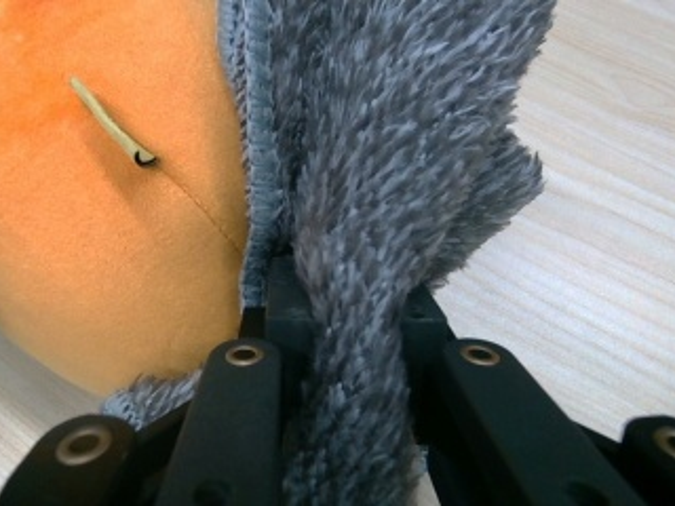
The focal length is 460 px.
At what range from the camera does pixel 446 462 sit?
0.234ft

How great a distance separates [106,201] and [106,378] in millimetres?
43

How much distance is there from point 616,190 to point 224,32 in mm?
191

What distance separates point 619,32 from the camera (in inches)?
9.69

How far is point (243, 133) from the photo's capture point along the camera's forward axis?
0.293 feet

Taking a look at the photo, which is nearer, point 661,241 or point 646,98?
point 661,241

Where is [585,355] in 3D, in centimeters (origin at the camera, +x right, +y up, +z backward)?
(9.5, -3.9, -18.5)

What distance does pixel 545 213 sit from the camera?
0.677ft

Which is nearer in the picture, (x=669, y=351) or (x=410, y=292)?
(x=410, y=292)

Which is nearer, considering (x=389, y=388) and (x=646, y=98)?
(x=389, y=388)

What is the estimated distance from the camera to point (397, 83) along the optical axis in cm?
7.9

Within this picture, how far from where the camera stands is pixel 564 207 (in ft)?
0.682

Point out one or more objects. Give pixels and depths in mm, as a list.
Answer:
- small tan tag (110, 121): 106 mm
- grey cover (399, 135): 79 mm

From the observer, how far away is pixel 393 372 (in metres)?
0.079

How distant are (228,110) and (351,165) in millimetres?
29

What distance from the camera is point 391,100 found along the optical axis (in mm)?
79

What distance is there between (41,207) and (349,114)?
83 millimetres

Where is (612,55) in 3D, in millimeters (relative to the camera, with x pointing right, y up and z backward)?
(136, 98, -240)
